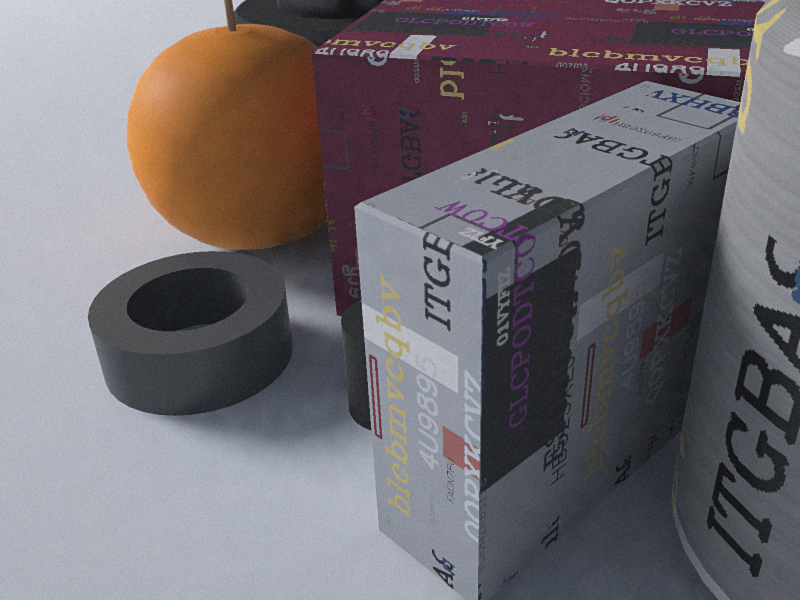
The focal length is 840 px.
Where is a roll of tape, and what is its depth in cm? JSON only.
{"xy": [194, 356], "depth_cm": 20.4}
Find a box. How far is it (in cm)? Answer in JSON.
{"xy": [537, 324], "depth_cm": 13.6}
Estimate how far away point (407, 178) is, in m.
0.216
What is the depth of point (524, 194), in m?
0.136
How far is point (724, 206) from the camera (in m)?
0.138
